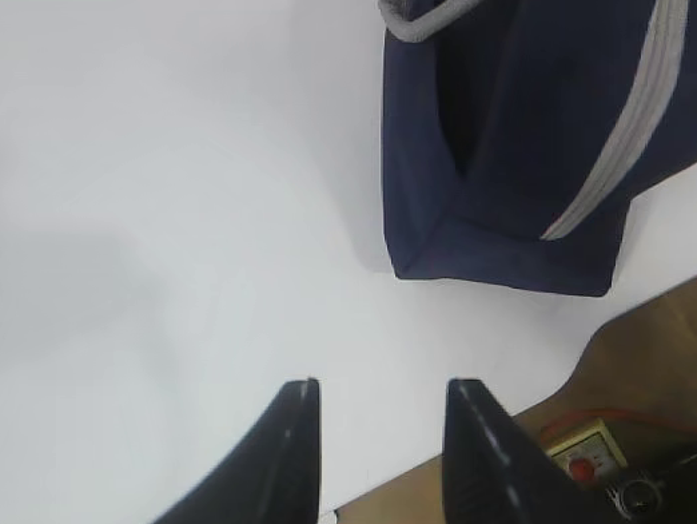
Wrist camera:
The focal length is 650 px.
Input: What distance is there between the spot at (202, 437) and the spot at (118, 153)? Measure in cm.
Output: 21.7
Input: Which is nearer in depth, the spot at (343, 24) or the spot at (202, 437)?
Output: spot at (202, 437)
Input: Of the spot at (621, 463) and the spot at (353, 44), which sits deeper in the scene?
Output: spot at (621, 463)
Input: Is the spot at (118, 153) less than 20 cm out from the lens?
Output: No.
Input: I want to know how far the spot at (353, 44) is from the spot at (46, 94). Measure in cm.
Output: 23.8
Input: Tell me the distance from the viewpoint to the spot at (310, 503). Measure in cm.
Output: 10.8
